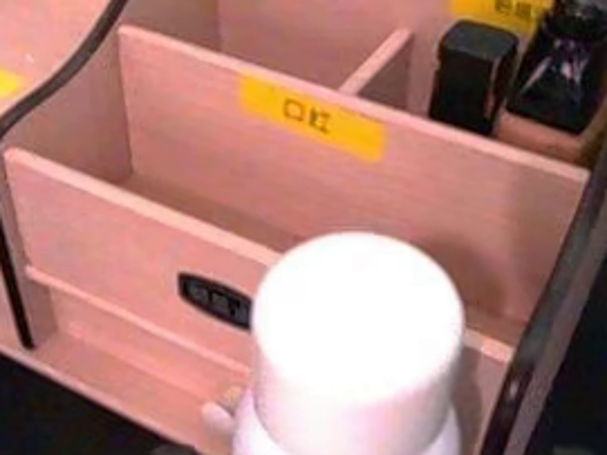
Query: the depth at the surface at <88, 95>? (Unit: centimeters) Leave out the unit.
Result: 29.0
Query: Given 30 centimetres, is the bottle located at <352, 440> nearer the camera than that? Reply YES or NO.
Result: YES.
Query: Distance from camera to the surface at <496, 34>: does it exceed 60 centimetres? Reply YES or NO.
Result: NO.
Query: Range to the surface at <231, 220>? (Unit: centimeters) Leave out the unit.
Result: 30.9
Query: For this image, is the surface at <164, 3> less than 60 centimetres away from the camera? Reply YES or NO.
Result: YES.
Query: Which object has the greater depth, the surface at <601, 193> or the surface at <570, 361>?
Result: surface at <570, 361>
Query: How far away does the surface at <50, 25> sit from the point where this was shot? (Unit: centimeters) Leave out the unit.
Result: 33.3
Query: Find the real distance, not the image one, between the bottle located at <352, 440> and the surface at <570, 361>. (Unit: centimeters) Leave out the unit.
Result: 20.3
